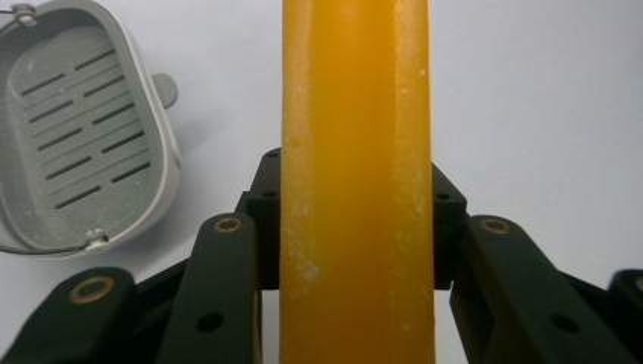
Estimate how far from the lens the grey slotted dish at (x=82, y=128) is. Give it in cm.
16.5cm
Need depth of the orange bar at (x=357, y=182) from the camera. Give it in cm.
7.1cm
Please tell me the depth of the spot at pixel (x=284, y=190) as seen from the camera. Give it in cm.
7.5cm
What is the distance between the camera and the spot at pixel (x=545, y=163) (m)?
0.244m
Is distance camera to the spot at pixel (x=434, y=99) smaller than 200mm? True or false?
false
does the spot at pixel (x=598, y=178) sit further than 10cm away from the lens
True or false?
true
